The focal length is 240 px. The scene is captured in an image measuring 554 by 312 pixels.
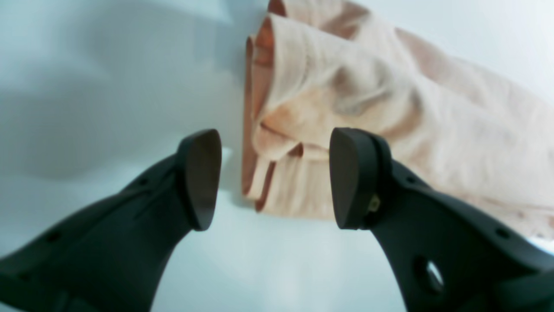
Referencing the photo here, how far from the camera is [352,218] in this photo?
88mm

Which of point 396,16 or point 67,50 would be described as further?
point 396,16

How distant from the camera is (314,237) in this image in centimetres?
19.8

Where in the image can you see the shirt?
[346,108]

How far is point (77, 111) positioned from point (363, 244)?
0.24 m

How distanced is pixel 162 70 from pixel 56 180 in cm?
9.1

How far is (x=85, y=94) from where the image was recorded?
141 mm

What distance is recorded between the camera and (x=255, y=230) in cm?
18.2

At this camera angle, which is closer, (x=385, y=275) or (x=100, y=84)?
(x=100, y=84)

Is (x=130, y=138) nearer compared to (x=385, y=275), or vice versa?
(x=130, y=138)

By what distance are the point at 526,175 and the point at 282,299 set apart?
0.892ft

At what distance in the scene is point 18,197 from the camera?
0.432ft

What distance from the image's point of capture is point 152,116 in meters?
0.15

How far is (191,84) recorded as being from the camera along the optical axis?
0.529 ft

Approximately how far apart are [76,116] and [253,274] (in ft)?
0.52

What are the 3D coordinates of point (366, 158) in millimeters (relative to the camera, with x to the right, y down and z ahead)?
(29, 0, 81)

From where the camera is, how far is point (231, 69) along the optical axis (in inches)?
6.65

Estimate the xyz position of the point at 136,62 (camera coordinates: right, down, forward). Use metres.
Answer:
(-0.092, -0.061, 0.148)
